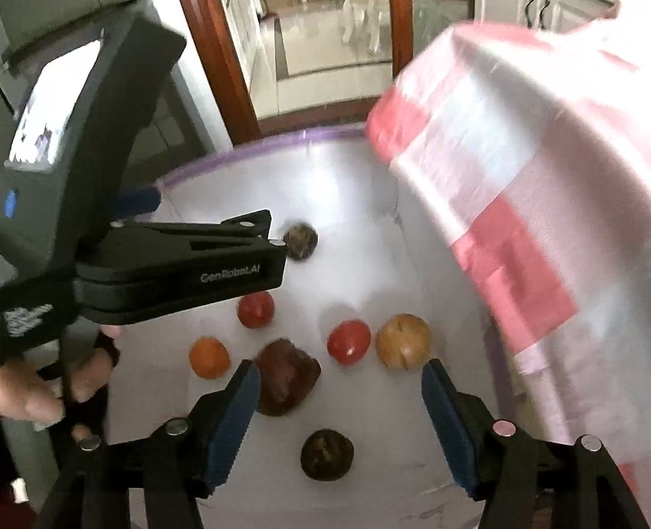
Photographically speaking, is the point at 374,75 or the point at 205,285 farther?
the point at 374,75

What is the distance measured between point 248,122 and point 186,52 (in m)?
0.465

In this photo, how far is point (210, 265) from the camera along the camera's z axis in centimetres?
10.1

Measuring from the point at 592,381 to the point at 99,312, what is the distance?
0.158 meters

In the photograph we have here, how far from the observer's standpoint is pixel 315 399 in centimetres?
25.3

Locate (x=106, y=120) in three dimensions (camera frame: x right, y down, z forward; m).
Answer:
(-0.064, -0.043, 0.068)

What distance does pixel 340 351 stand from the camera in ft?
0.835

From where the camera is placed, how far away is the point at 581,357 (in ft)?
0.252

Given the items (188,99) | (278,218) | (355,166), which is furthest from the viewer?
(188,99)

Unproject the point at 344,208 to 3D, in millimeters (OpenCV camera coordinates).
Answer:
(20, -63, 344)

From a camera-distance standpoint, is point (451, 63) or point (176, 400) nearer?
point (451, 63)

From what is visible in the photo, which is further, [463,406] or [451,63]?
[451,63]

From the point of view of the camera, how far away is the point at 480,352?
0.161 meters

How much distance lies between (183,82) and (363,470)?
1.354 m

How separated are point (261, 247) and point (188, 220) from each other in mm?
243

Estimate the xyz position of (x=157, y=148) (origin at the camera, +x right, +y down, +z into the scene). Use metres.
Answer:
(-0.788, -0.552, 1.246)

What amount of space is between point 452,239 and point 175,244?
115 mm

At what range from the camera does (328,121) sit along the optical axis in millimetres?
1356

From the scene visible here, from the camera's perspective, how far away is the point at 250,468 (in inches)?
8.78

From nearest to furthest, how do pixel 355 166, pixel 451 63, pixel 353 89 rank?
pixel 451 63
pixel 355 166
pixel 353 89

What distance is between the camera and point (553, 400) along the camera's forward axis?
86 millimetres

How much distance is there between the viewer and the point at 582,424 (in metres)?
0.070

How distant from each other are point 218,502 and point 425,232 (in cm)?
30.1
